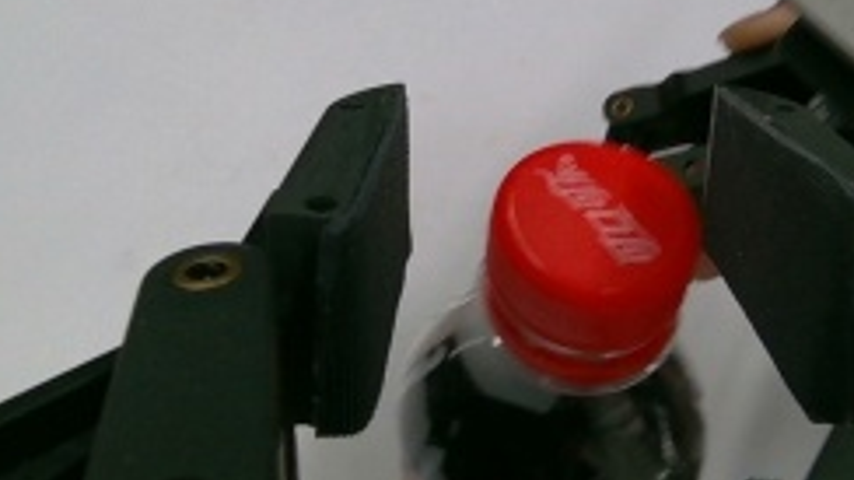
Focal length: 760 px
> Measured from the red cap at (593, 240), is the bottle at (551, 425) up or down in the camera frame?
down
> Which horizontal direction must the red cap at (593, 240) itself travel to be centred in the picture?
left
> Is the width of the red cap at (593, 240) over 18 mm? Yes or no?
yes
